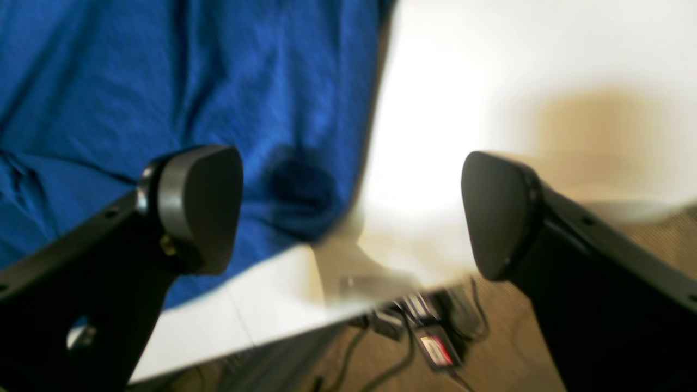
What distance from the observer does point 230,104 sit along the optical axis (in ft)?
0.515

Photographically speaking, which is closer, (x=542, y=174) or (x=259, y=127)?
(x=542, y=174)

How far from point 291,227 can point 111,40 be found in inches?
6.67

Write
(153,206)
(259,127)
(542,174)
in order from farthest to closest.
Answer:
(259,127) → (542,174) → (153,206)

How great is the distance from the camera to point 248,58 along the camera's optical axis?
14.8 cm

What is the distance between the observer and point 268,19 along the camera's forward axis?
14.0 centimetres

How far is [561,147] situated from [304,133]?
10.3cm

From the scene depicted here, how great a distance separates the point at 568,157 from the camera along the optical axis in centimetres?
10.2

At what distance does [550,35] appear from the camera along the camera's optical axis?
98 mm

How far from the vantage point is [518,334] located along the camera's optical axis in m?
0.826

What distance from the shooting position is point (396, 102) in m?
0.123

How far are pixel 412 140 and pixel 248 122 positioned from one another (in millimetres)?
86

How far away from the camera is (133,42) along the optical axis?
0.178 metres

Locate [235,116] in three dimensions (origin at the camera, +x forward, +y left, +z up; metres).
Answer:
(0.158, 0.060, 0.042)

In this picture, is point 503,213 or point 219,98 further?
point 219,98

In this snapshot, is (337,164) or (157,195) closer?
(157,195)

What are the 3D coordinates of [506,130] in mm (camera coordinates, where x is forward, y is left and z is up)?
(108, -57, 24)

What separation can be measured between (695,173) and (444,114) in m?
0.078

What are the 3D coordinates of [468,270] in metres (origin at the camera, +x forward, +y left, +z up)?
(0.124, -0.050, -0.031)

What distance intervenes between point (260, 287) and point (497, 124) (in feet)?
0.497

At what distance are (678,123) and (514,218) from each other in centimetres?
7.0

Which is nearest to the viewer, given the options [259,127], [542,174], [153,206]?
[153,206]

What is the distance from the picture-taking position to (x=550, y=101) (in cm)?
10.1
